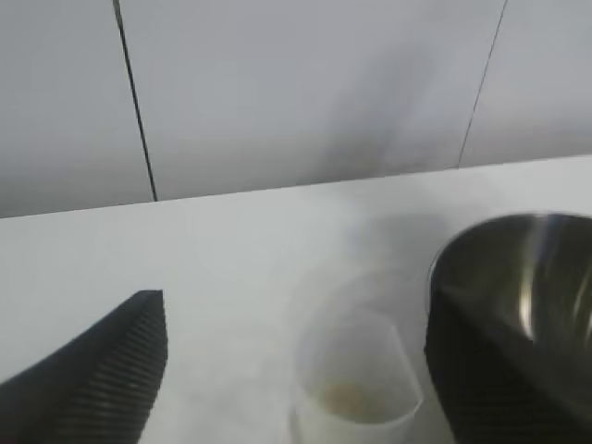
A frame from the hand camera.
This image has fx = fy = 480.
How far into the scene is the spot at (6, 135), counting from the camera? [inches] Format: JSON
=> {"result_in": 18.0}
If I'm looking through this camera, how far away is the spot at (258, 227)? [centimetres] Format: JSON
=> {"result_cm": 44.6}
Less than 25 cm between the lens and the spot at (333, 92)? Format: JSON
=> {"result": false}
